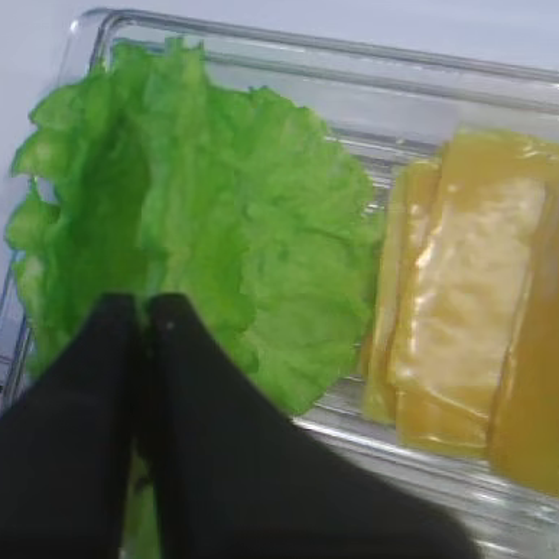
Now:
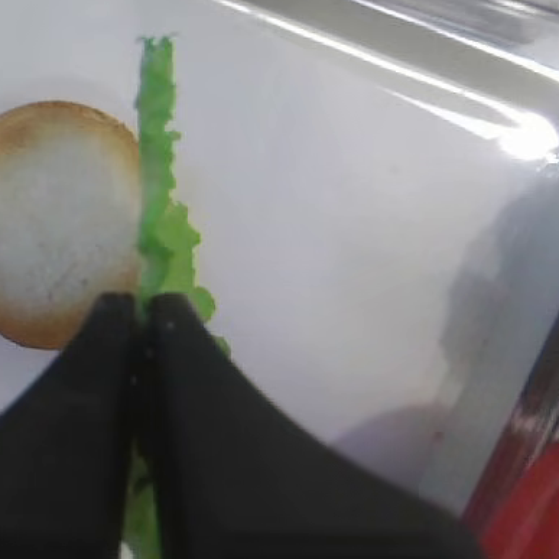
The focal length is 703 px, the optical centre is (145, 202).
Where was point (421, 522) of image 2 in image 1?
on the gripper
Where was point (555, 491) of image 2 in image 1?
out of view
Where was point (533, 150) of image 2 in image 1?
out of view
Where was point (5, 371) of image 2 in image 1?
out of view
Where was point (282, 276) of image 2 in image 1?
out of view
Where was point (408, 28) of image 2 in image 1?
hidden
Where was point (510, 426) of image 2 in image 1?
out of view
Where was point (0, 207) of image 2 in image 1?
out of view
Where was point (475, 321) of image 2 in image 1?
out of view
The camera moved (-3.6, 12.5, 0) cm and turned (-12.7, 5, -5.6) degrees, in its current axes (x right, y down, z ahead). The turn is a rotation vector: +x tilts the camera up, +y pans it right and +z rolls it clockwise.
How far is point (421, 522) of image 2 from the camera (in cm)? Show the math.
Same point in image 1: it moves with the camera, so can't triangulate
Depth by eye ≈ 5.4 cm
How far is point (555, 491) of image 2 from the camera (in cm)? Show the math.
Same point in image 1: out of view, so can't triangulate
Depth by eye ≈ 21.2 cm
